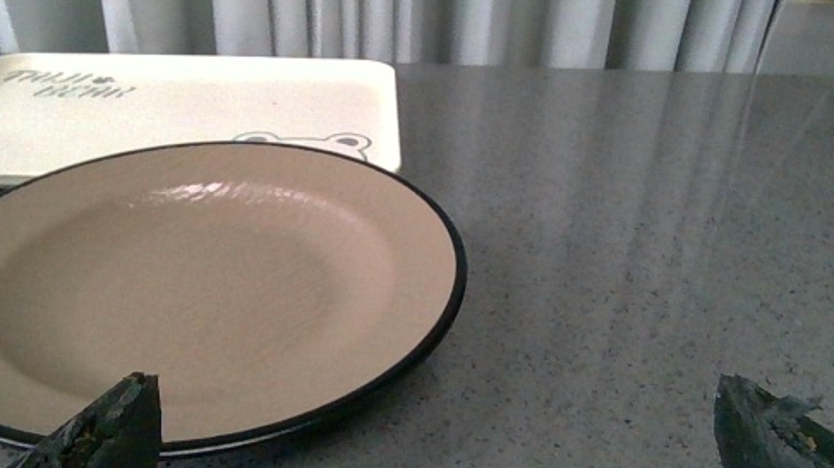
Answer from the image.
Left or right: where is the plate located at (270,276) relative to the jaws?
Answer:
Left
gripper pushed 30 centimeters where it points... still short of the plate located at (270,276)? Write 1 for yes and 0 for no.
Answer:
0
